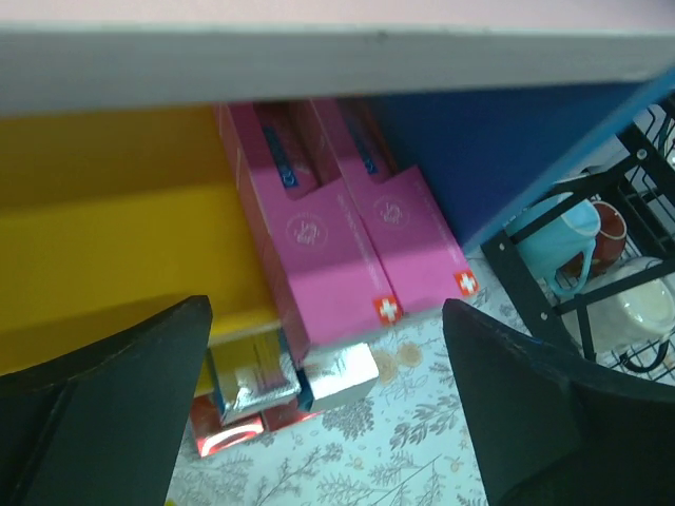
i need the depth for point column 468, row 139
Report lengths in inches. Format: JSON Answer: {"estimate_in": 6.0}
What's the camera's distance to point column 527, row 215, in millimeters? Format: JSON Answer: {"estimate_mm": 495}
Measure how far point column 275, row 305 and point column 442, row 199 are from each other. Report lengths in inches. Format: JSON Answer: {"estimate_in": 3.2}
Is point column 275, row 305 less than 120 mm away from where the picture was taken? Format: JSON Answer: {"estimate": false}
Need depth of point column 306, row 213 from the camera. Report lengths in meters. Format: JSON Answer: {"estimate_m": 0.156}
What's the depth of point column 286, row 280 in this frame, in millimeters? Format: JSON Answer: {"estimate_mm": 146}
